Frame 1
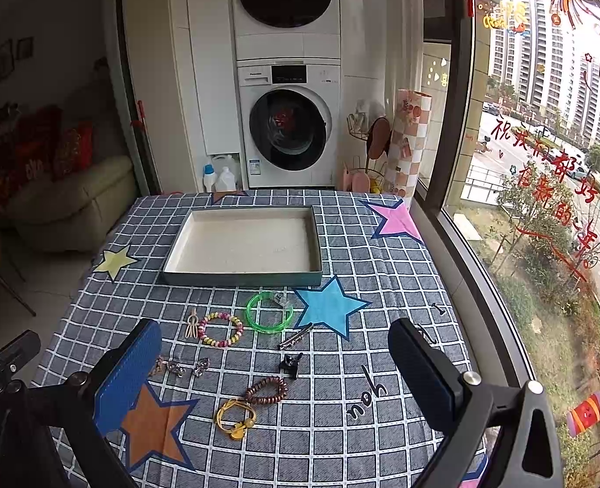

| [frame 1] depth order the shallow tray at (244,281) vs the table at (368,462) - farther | the shallow tray |
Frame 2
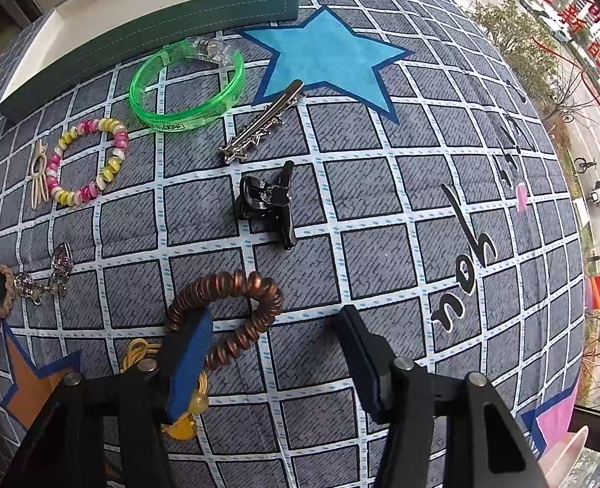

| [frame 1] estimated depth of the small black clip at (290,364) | 34.6 centimeters |
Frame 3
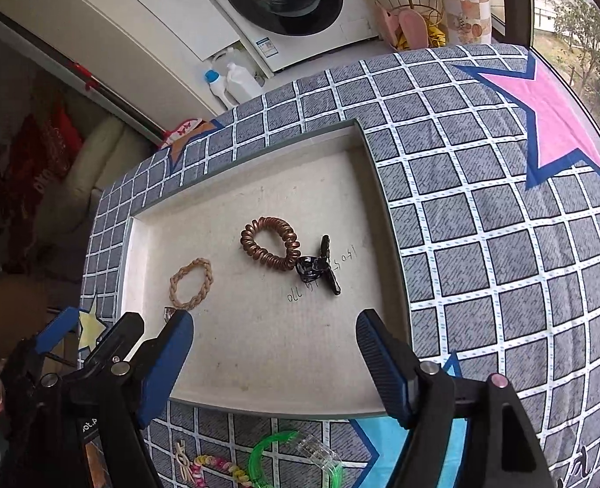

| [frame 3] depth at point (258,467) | 16.2 centimeters |
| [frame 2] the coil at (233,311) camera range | 12.2 centimeters |
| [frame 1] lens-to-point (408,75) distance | 113.1 centimeters |
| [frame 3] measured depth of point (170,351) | 8.1 centimeters |
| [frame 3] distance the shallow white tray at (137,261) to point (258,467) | 26.6 centimeters |
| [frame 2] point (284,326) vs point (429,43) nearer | point (284,326) |
